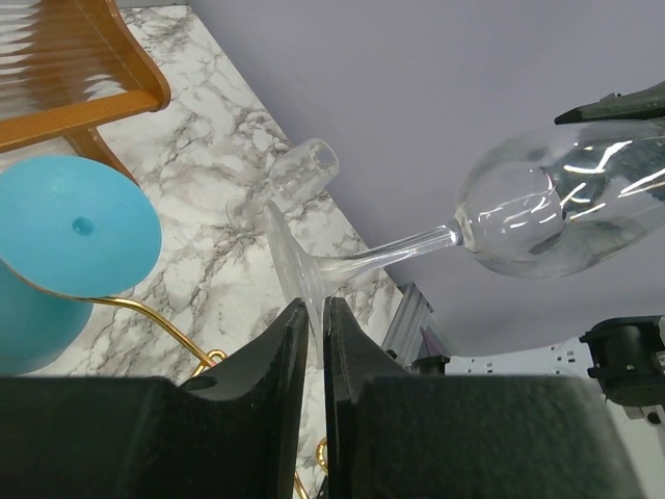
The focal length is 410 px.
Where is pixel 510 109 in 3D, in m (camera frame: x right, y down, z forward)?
(0.285, -0.237, 0.661)

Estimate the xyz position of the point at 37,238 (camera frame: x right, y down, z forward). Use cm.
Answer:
(-13.2, -0.7, 17.9)

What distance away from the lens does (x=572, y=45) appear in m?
0.583

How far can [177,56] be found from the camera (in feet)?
2.170

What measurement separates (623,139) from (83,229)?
0.258m

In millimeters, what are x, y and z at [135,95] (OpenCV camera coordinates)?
(-187, -149, 376)

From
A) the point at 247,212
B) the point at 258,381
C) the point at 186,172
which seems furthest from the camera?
the point at 247,212

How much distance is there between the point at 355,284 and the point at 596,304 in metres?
0.462

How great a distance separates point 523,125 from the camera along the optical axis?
66.4 cm

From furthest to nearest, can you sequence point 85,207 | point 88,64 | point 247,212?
point 247,212 > point 88,64 > point 85,207

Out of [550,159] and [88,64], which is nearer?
[550,159]

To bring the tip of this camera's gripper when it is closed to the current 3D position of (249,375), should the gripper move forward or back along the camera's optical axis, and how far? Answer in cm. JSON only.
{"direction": "back", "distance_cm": 7.1}

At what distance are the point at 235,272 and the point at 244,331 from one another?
0.278 ft

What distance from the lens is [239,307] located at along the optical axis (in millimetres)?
568

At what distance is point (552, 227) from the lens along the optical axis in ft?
0.568

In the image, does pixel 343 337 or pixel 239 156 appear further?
pixel 239 156

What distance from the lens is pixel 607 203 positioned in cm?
17.2

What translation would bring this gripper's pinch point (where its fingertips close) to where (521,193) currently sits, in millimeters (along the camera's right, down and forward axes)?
(87, -45, 25)

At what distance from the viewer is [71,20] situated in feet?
1.249

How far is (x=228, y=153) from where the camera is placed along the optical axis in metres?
0.663

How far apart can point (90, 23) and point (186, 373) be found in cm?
37.3

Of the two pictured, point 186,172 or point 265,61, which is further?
point 265,61

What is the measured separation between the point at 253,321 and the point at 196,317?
87mm

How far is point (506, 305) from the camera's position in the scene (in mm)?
849

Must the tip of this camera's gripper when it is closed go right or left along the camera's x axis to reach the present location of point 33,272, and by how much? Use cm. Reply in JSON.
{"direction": "left", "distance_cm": 12.1}

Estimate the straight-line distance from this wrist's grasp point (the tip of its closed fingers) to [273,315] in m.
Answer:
0.471

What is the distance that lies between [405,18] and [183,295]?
0.550 meters
